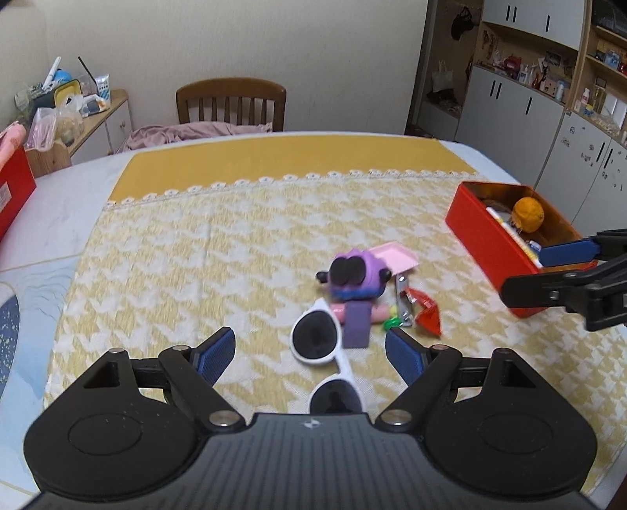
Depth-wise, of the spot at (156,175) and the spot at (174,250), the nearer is the spot at (174,250).
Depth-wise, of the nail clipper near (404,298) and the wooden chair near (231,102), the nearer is the nail clipper.
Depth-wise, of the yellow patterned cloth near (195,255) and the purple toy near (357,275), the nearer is the purple toy.
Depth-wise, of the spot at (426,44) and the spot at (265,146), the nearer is the spot at (265,146).
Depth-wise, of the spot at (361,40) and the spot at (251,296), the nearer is the spot at (251,296).
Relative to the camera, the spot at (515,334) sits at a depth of twenty-five centimetres.
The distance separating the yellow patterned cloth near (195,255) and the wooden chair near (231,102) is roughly ninety-five centimetres.
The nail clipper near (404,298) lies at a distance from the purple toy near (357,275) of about seven centimetres.
